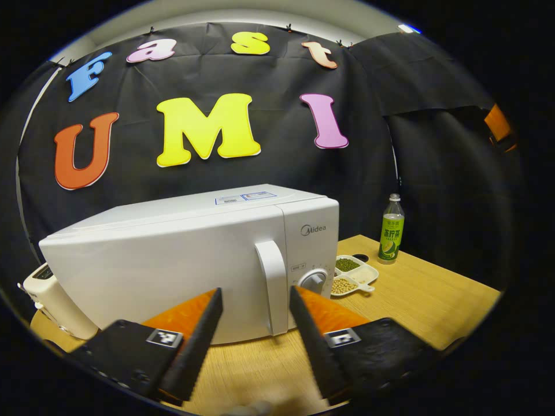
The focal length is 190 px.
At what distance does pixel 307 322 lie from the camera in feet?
0.289

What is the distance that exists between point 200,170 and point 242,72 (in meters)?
0.484

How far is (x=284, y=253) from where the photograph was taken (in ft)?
0.616

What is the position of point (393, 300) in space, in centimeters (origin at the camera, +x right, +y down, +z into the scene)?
(23.9, 20.7, 27.3)

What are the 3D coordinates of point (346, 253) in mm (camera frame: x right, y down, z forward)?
(208, 153, 508)

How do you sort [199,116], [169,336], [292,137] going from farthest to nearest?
1. [292,137]
2. [199,116]
3. [169,336]

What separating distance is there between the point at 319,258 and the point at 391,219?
11.51 inches

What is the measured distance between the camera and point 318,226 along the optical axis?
19.3cm

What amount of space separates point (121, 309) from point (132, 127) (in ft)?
1.950

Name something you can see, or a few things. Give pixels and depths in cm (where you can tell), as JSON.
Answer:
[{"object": "control dial", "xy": [314, 281], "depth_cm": 20.3}, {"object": "microwave oven", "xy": [191, 260], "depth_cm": 15.8}, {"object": "vertical door handle", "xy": [272, 286], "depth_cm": 16.6}, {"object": "white toaster-like appliance", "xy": [55, 300]}]

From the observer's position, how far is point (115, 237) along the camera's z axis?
126 mm

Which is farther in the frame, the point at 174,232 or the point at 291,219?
the point at 291,219

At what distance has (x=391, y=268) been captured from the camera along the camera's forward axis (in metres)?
0.389

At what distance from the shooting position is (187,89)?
1.525ft

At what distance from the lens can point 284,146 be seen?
0.610m

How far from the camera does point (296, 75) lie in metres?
0.594

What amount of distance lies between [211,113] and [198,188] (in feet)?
0.973

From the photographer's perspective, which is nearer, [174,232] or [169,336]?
[169,336]
